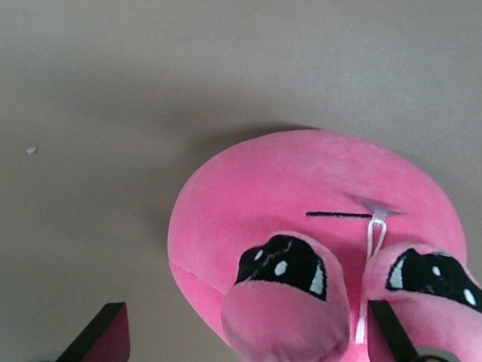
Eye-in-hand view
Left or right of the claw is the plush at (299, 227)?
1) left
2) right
2)
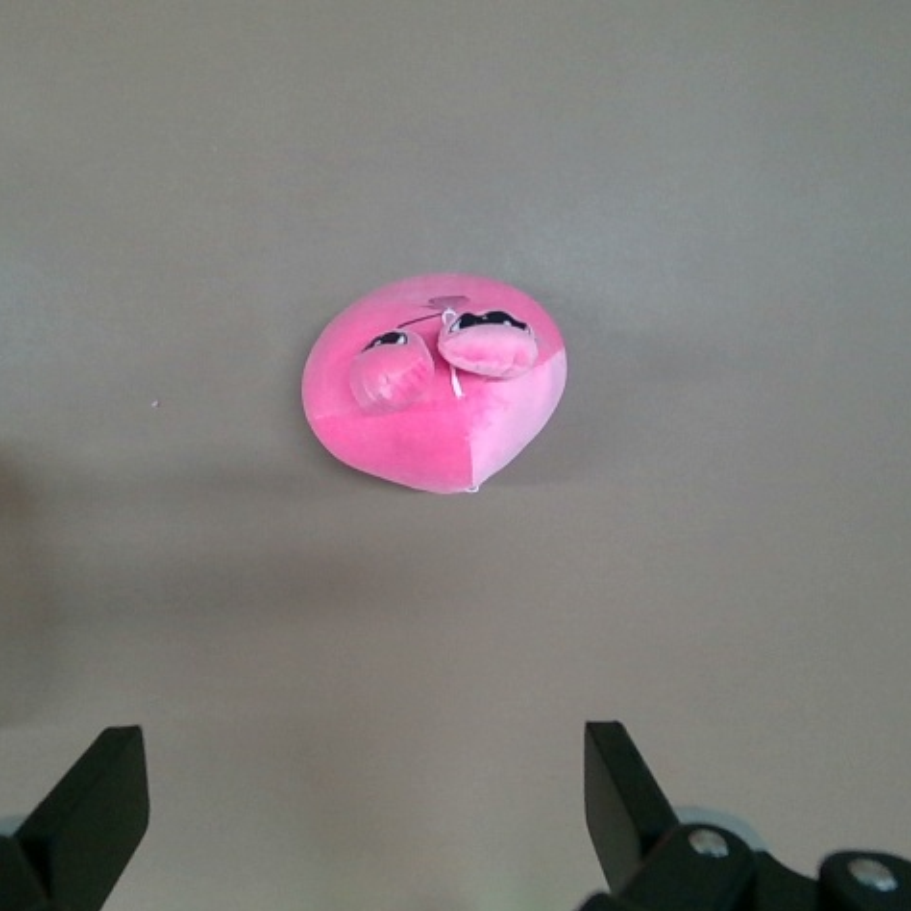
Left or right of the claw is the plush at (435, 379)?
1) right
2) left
1)
